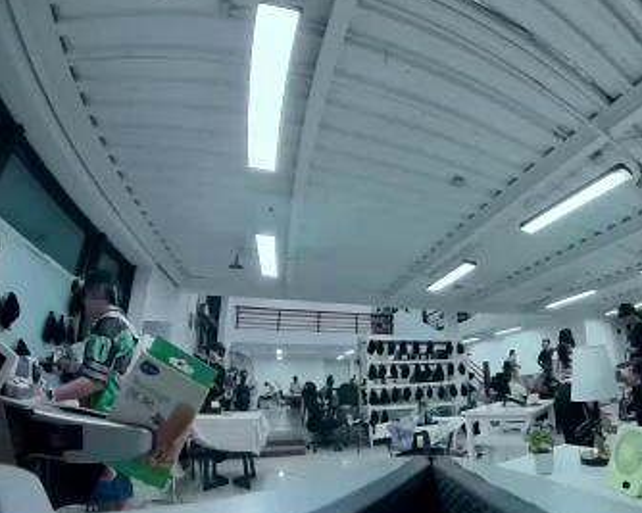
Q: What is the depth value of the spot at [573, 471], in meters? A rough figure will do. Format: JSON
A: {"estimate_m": 0.45}
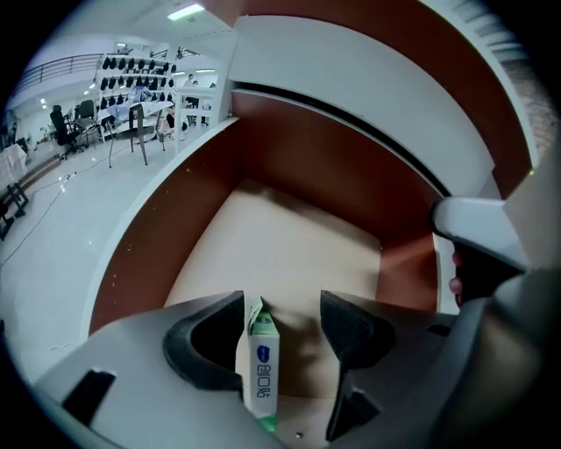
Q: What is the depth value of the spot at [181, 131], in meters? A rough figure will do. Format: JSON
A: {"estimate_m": 1.87}
